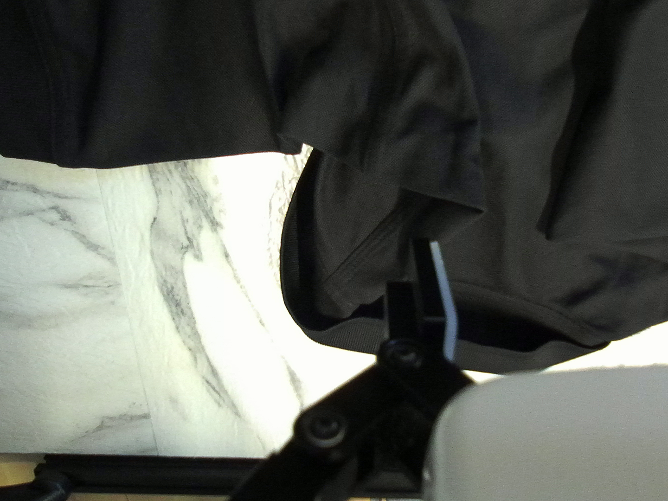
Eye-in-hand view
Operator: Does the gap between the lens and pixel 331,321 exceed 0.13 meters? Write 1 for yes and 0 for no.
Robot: 1
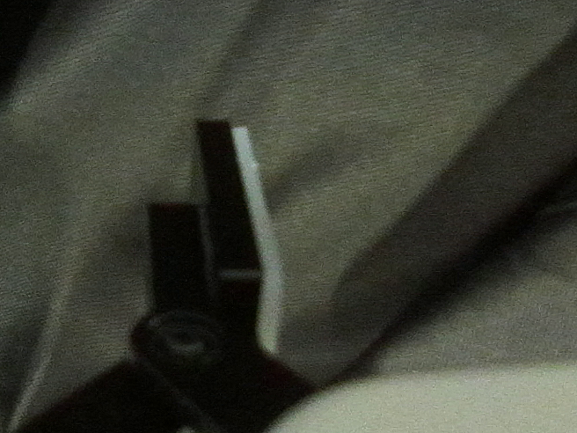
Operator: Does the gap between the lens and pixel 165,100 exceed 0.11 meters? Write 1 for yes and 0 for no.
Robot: 1
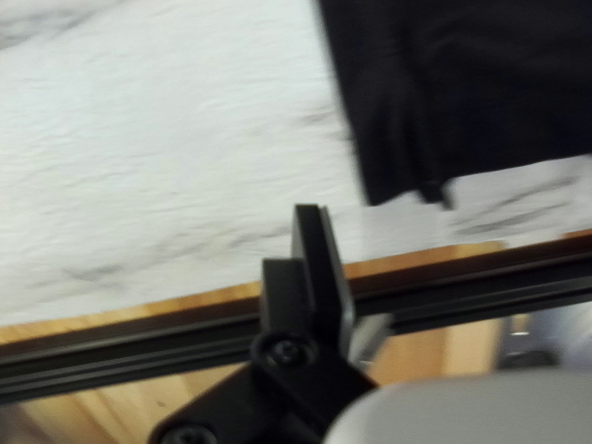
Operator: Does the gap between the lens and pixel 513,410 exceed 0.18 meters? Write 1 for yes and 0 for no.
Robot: 0
